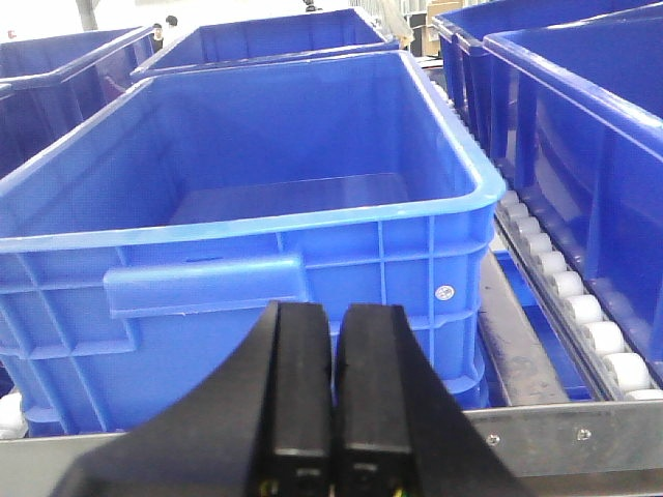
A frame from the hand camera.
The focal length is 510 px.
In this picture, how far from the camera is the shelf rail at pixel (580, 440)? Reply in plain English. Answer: Along the camera's viewing axis, the shelf rail at pixel (580, 440) is 31.7 cm out.
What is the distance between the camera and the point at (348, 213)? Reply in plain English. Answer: The point at (348, 213) has a depth from the camera of 26.0 cm.
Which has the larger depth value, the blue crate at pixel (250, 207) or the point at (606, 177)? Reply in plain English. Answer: Comparing the blue crate at pixel (250, 207) with the point at (606, 177), the object at greater depth is the blue crate at pixel (250, 207).
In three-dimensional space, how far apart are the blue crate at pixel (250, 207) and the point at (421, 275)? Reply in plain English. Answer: As the crow flies, the blue crate at pixel (250, 207) to the point at (421, 275) is 39.0 cm.
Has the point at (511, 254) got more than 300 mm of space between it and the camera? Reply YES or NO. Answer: YES.
